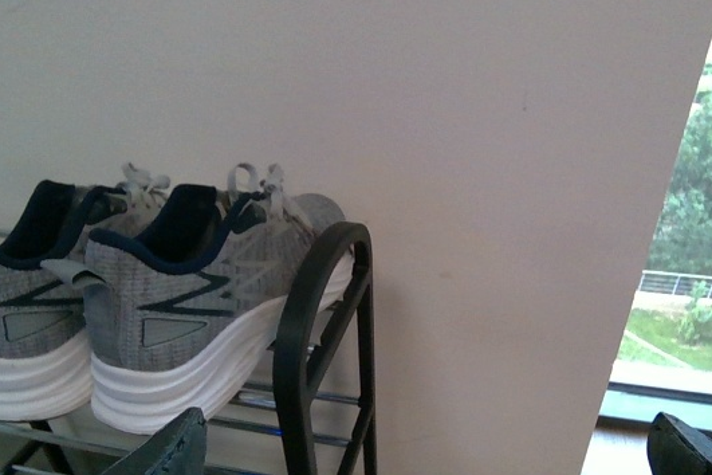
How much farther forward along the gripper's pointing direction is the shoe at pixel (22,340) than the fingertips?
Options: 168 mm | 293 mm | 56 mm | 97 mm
168 mm

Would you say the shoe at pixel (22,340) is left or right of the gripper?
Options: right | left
left

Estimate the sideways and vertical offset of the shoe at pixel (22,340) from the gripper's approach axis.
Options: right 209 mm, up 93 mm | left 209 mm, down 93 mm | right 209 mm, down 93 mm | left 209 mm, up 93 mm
left 209 mm, down 93 mm

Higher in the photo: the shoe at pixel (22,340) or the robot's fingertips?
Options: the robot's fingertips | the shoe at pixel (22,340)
the shoe at pixel (22,340)

